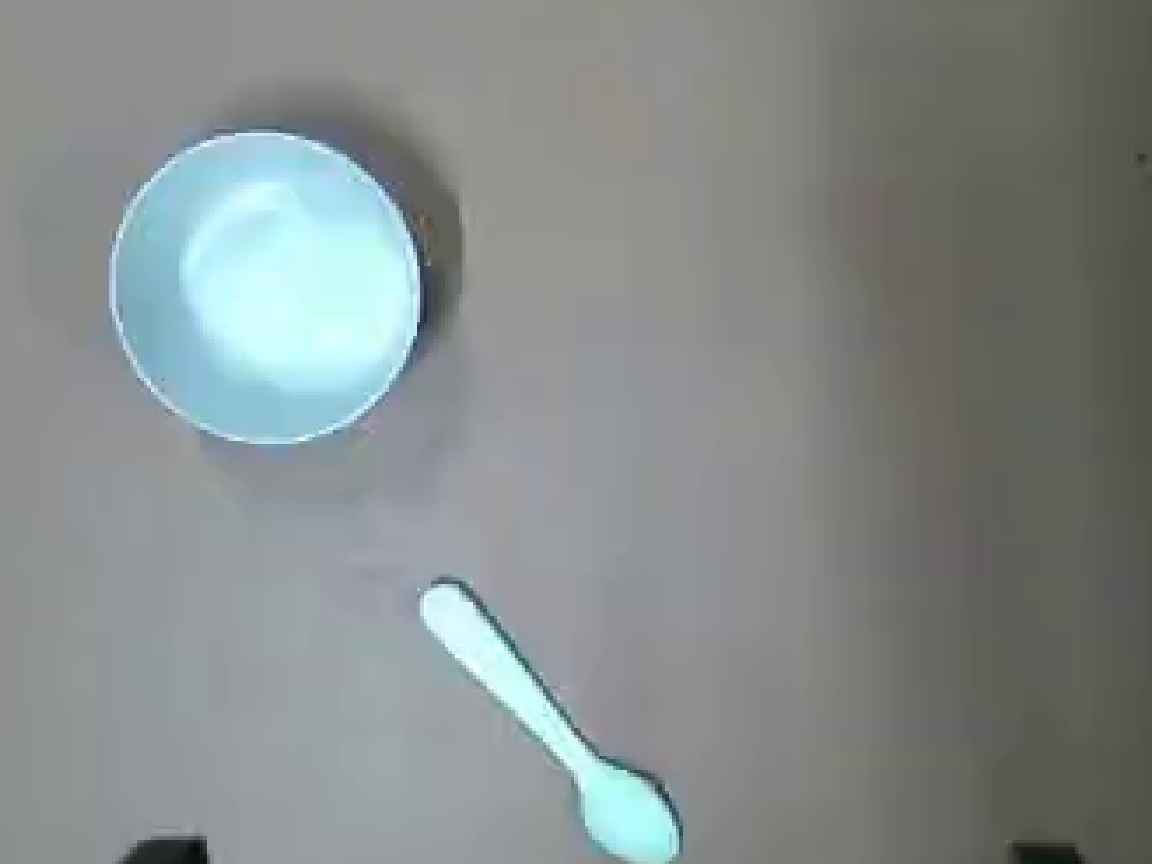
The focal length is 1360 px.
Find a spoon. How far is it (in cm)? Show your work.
Position in the image: (551, 732)
Opposite edges: (422, 601), (670, 858)
Span in the image = √((670 − 422)² + (858 − 601)²) = 357 px
Actual span ≈ 15.7 cm
Distance = focal length × actual span ÷ span in the image = 1360 × 15.7 ÷ 357 = 59.8 cm
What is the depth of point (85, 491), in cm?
57.8
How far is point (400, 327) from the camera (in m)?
0.56
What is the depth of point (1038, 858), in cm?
13.3
